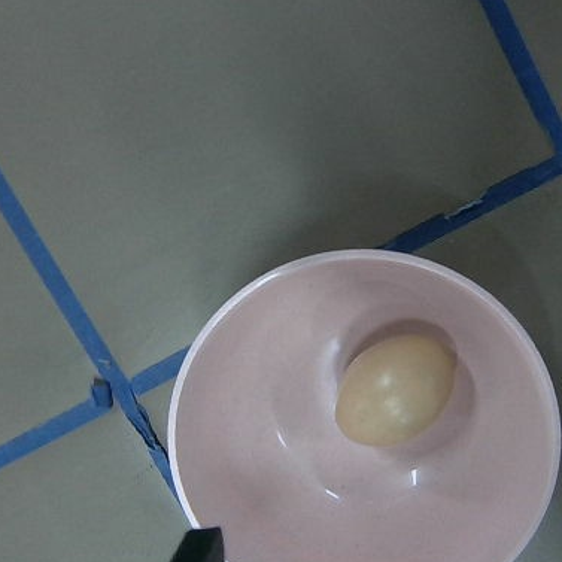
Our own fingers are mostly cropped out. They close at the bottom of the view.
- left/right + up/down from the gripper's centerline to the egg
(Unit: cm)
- Go 0.4 cm to the left and 0.7 cm up.
